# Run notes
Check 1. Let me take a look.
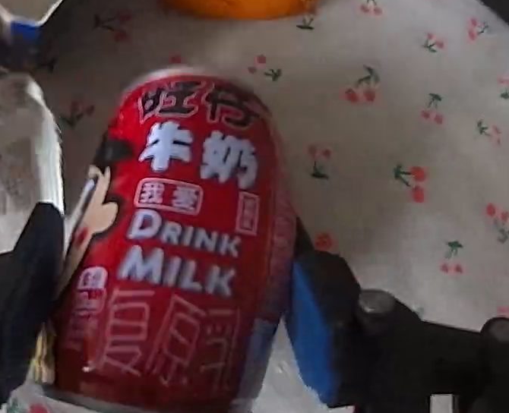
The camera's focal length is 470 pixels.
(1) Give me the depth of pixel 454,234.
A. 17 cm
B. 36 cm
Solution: A. 17 cm
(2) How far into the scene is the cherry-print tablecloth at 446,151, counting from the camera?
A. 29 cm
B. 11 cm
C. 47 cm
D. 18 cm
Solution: D. 18 cm
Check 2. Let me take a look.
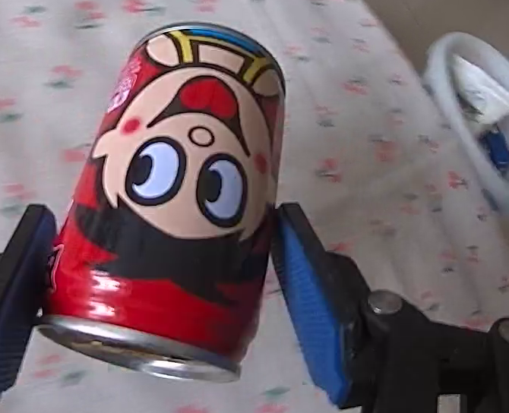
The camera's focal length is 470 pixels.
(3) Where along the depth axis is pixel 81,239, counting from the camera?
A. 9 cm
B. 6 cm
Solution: A. 9 cm
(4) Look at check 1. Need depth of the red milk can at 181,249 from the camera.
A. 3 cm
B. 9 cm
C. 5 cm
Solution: B. 9 cm
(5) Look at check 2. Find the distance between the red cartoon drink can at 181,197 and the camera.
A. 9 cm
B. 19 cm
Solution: A. 9 cm
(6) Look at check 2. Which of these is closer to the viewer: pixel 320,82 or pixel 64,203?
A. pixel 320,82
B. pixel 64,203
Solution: B. pixel 64,203
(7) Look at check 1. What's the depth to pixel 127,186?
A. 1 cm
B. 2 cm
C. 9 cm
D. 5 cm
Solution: C. 9 cm
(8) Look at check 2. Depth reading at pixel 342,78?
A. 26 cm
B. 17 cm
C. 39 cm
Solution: A. 26 cm
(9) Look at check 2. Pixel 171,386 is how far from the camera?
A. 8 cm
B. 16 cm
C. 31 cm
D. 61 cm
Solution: B. 16 cm
